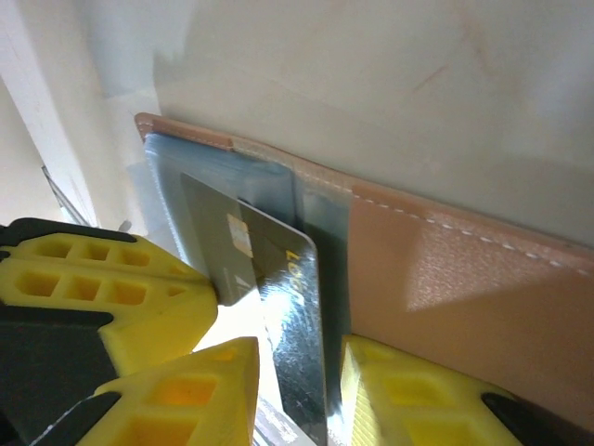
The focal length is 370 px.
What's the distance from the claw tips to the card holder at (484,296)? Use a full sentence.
The gap from the gripper tips to the card holder at (484,296) is around 5.0 cm.

